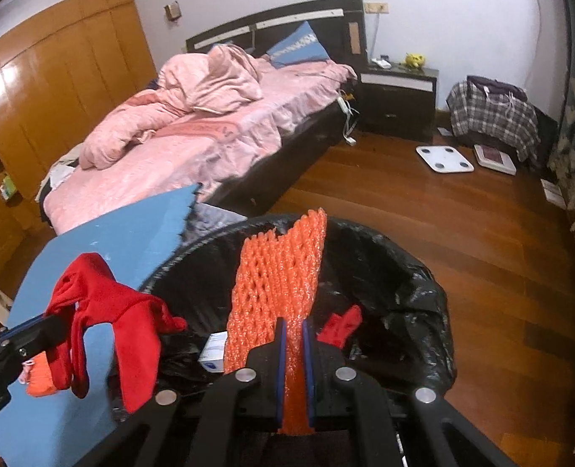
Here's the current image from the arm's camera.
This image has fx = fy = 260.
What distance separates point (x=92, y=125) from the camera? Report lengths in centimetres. around 231.1 cm
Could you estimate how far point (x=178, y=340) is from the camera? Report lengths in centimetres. around 28.2 cm
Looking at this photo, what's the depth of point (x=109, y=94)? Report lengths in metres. around 2.340 m
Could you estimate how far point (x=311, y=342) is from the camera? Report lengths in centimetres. around 9.7 cm
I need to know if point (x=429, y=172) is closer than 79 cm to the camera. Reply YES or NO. NO
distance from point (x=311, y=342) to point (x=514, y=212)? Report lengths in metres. around 1.393 m
